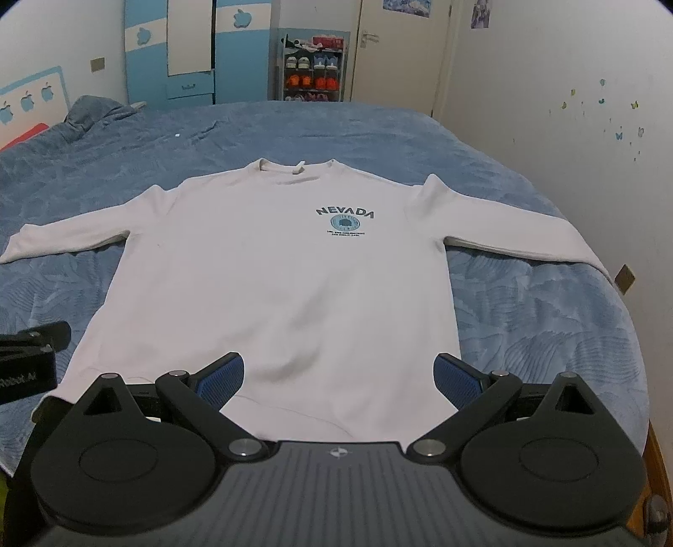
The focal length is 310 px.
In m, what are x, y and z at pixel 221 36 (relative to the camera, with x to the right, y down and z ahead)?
(-0.752, -1.653, 1.512)

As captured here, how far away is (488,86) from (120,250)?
224.9 cm

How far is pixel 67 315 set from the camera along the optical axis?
30.3 cm

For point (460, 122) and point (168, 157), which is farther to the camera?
point (460, 122)

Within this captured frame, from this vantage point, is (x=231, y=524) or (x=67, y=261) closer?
(x=231, y=524)

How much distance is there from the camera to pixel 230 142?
0.790 meters

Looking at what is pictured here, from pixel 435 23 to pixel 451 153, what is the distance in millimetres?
2210

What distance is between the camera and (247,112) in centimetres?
106.3

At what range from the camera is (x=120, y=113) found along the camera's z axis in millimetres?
1019

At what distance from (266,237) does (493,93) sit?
6.602 ft

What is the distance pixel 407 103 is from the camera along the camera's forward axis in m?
2.368

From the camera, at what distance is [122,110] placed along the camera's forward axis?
1029mm

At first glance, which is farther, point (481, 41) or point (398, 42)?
point (398, 42)

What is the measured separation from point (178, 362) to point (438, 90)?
2.866 meters

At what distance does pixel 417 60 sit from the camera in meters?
2.094

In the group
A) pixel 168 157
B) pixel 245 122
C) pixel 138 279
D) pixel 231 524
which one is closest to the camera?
pixel 231 524

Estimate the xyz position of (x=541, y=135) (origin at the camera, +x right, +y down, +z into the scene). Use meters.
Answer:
(1.097, -0.778, 1.247)

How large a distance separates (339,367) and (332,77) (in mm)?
2445

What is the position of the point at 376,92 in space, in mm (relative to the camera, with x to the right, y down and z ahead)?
(363, -1623, 2301)

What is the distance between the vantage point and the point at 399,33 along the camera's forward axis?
6.328ft

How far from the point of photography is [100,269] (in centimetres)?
38.0

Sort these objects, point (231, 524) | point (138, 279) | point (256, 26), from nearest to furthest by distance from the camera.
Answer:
point (231, 524), point (138, 279), point (256, 26)

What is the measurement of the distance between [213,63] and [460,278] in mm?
2187
